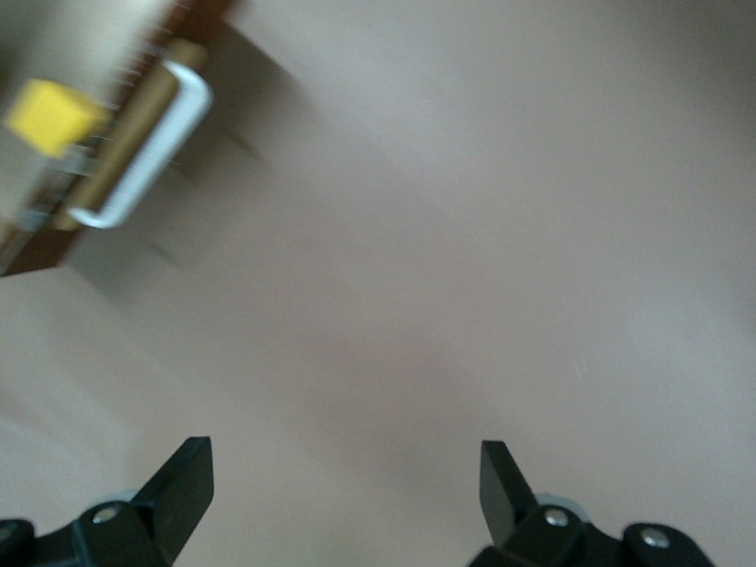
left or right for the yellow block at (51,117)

left

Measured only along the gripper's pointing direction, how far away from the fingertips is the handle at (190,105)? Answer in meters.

about 0.232 meters

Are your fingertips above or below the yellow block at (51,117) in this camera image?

below

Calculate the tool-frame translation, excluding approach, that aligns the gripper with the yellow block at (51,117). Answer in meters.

left: 0.262 meters, then up: 0.174 meters

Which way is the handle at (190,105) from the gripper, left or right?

left

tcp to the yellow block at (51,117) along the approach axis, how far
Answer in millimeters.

about 239 millimeters

